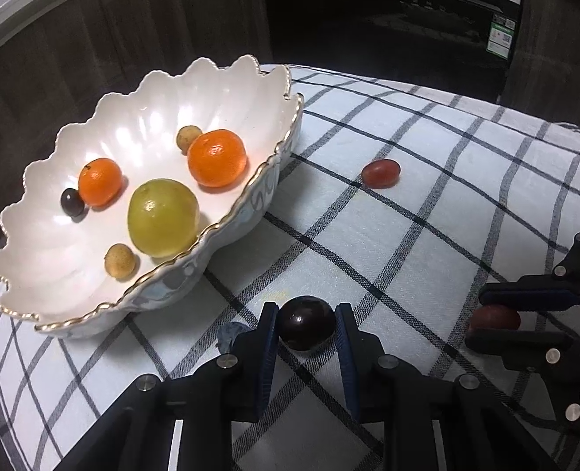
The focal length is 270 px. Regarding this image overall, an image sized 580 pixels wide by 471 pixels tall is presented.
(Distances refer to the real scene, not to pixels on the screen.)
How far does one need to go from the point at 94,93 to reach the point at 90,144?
0.288m

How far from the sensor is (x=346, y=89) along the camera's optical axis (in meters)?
0.276

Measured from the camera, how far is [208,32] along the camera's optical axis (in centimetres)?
50.4

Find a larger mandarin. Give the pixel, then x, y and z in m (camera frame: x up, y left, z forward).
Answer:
(217,157), at (0.054, 0.051, 0.179)

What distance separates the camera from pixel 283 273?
0.525 ft

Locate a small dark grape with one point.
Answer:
[72, 202]

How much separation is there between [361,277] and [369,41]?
0.580 m

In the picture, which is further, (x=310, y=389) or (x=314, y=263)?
(x=314, y=263)

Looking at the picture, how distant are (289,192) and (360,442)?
0.166m

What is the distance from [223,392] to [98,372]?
0.130 meters

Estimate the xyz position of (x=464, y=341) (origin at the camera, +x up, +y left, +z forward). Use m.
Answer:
(-0.052, -0.085, 0.106)

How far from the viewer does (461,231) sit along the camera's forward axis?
0.515ft

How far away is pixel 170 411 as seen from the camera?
64 millimetres

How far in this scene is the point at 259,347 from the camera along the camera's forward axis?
0.294ft

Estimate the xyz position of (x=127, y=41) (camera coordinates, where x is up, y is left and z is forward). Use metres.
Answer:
(0.391, 0.335, 0.372)

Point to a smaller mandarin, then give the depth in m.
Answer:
(100,181), 0.192 m

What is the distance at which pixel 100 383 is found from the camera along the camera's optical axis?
12.4 centimetres

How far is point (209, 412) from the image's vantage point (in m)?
0.057

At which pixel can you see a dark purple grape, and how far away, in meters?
[307, 323], 0.110 meters

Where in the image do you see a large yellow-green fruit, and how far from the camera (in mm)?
(163, 217), 140 mm

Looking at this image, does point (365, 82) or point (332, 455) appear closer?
point (332, 455)

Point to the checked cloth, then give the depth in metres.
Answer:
(443,216), 0.166 metres

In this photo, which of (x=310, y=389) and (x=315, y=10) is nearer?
(x=310, y=389)
